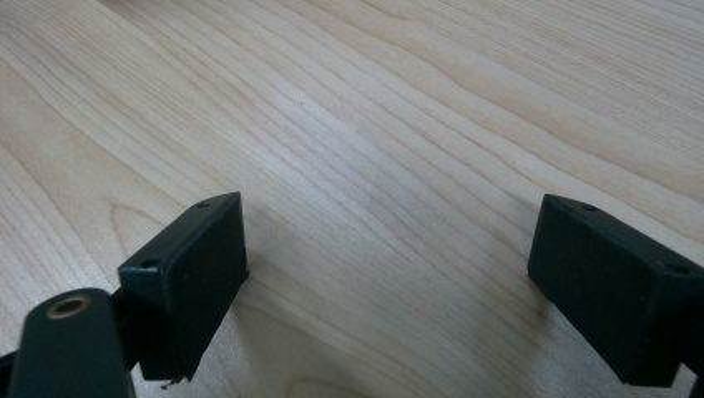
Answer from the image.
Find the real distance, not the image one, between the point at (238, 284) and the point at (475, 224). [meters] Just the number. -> 0.069
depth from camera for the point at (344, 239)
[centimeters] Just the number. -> 10.5
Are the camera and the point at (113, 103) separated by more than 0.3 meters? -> no
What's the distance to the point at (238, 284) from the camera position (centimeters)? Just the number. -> 9.6
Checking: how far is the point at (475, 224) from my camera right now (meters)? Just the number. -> 0.107
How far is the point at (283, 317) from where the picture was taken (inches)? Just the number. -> 3.8
